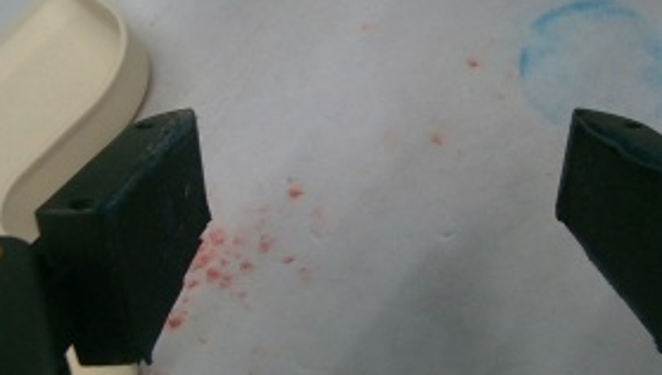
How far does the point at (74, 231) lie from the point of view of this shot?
I'd estimate 7.4 cm.
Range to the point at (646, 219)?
Roughly 8.0 cm.
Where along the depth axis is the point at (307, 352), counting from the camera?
Maybe 13.7 cm.
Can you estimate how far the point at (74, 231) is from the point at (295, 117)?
About 10.4 cm.
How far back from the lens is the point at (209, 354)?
Somewhere near 14.4 cm.
